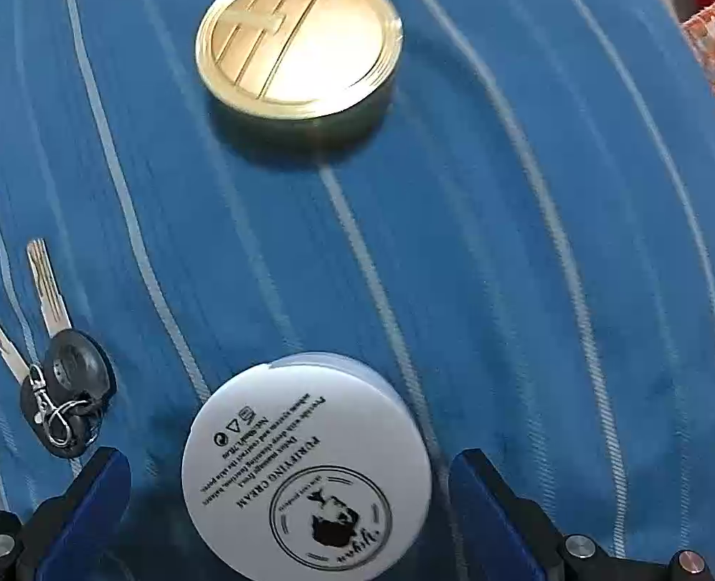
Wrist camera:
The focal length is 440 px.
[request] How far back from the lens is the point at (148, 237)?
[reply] 143 mm
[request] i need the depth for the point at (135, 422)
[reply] 140 mm
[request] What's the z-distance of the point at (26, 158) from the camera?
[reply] 140 mm
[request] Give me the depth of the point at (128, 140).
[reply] 143 mm
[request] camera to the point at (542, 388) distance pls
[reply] 144 mm
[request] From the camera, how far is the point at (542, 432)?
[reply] 143 mm
